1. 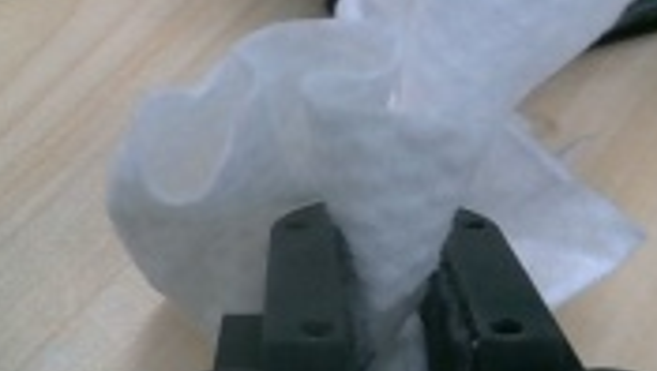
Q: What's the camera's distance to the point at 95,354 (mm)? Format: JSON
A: {"result_mm": 122}
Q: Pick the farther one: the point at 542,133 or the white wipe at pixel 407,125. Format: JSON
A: {"result": "point at 542,133"}
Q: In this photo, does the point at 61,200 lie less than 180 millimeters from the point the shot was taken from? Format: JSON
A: {"result": true}
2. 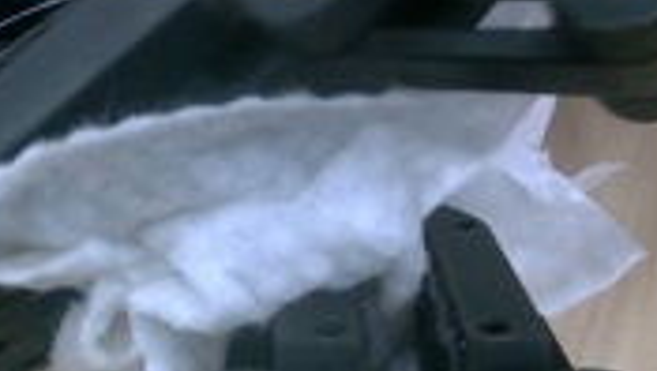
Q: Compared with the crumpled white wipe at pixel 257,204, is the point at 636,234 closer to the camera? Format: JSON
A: {"result": false}
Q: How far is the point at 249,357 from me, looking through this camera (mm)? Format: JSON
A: {"result_mm": 73}
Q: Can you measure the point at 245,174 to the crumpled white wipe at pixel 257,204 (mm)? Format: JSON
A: {"result_mm": 3}
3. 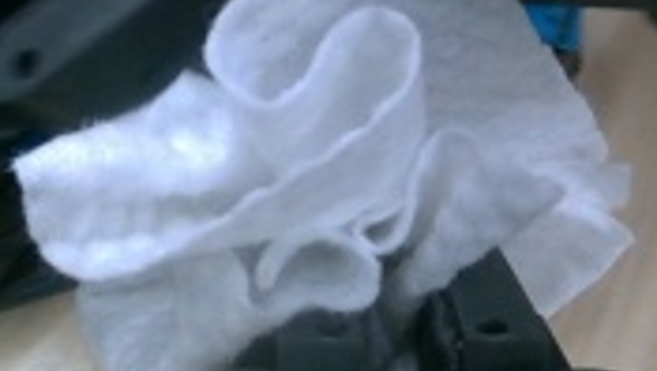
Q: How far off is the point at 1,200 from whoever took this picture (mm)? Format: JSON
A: {"result_mm": 90}
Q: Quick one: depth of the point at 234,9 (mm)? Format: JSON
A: {"result_mm": 67}
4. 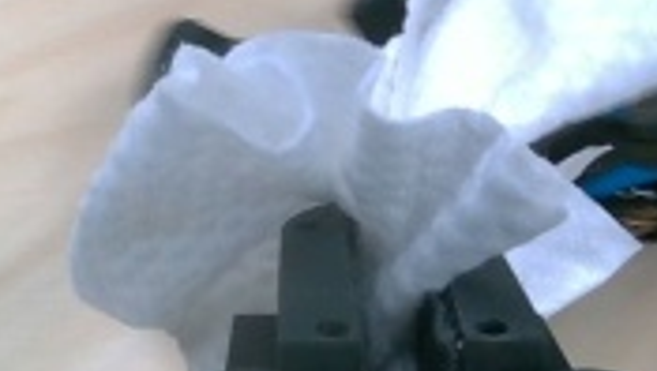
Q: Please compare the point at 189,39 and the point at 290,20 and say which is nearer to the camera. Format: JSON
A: {"result": "point at 189,39"}
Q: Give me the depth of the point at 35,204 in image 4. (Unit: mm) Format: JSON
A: {"result_mm": 192}
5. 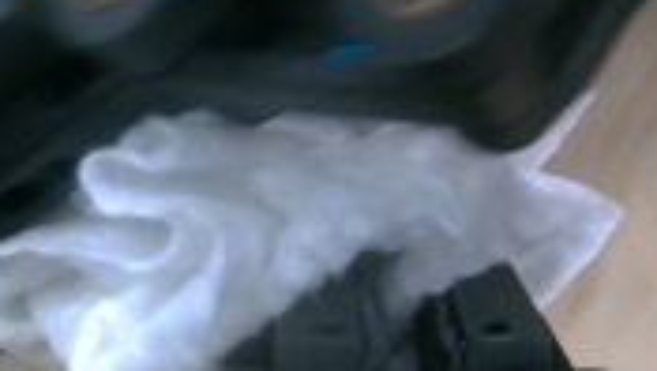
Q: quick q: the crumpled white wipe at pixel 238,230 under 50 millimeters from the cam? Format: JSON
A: {"result": false}
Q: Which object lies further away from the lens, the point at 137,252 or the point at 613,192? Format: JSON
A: {"result": "point at 613,192"}
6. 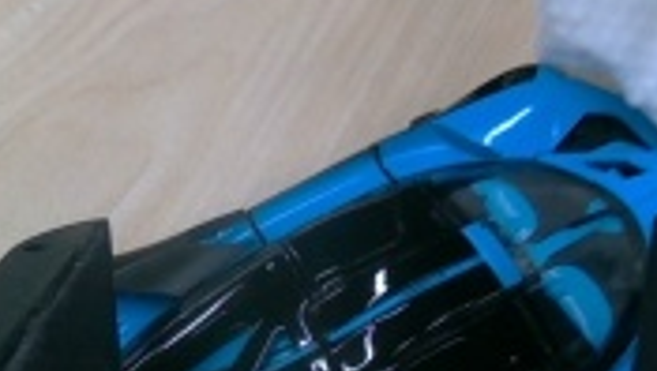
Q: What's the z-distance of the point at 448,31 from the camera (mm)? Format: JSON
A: {"result_mm": 195}
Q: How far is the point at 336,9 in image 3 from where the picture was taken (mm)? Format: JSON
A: {"result_mm": 64}
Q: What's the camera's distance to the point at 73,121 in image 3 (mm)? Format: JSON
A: {"result_mm": 77}
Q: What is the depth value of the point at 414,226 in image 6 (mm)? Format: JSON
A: {"result_mm": 128}
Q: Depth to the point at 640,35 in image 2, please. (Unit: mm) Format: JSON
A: {"result_mm": 50}
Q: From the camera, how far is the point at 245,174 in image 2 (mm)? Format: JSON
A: {"result_mm": 73}
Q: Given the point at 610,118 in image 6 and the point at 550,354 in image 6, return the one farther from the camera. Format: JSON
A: {"result": "point at 610,118 in image 6"}
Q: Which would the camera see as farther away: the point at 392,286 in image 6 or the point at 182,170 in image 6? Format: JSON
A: {"result": "point at 182,170 in image 6"}
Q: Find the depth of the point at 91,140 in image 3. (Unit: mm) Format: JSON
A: {"result_mm": 76}
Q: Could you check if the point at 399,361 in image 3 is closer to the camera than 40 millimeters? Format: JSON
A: {"result": false}
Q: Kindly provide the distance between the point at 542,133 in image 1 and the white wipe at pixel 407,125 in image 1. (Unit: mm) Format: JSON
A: {"result_mm": 86}
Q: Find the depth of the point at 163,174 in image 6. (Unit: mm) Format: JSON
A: {"result_mm": 168}
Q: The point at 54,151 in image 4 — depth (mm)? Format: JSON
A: {"result_mm": 203}
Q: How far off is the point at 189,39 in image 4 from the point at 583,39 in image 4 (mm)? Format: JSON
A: {"result_mm": 108}
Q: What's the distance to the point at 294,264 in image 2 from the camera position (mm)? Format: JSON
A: {"result_mm": 75}
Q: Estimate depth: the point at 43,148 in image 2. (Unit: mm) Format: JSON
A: {"result_mm": 66}
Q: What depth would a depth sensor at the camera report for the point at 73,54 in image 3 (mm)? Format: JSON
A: {"result_mm": 71}
